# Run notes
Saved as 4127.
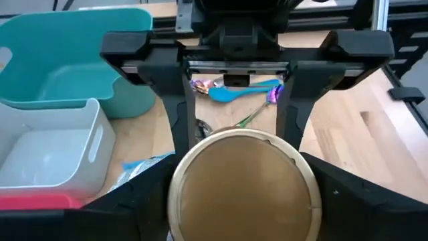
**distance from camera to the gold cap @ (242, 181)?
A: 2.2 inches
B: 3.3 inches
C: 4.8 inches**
B: 3.3 inches

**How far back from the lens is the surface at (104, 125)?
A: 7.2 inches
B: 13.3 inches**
B: 13.3 inches

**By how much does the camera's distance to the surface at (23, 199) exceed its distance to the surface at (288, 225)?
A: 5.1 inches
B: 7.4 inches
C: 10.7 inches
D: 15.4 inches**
B: 7.4 inches

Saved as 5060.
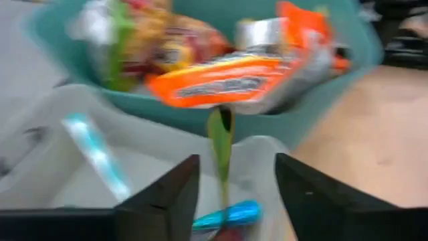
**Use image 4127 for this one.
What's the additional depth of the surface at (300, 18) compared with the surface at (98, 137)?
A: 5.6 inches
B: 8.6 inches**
B: 8.6 inches

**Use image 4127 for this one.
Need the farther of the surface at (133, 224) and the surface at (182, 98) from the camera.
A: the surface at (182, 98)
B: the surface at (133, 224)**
A: the surface at (182, 98)

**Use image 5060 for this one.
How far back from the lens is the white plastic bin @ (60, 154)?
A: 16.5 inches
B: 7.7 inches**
B: 7.7 inches

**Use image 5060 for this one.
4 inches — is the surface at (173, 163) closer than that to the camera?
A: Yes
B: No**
B: No

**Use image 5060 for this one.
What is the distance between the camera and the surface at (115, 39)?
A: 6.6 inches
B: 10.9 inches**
A: 6.6 inches

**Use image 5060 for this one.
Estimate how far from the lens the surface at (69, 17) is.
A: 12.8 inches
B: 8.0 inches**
B: 8.0 inches

